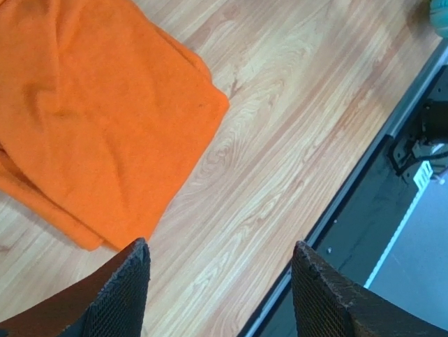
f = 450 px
Q: How far are the pincers' tips from the bright orange t-shirt at x=56, y=96?
A: 9.3 inches
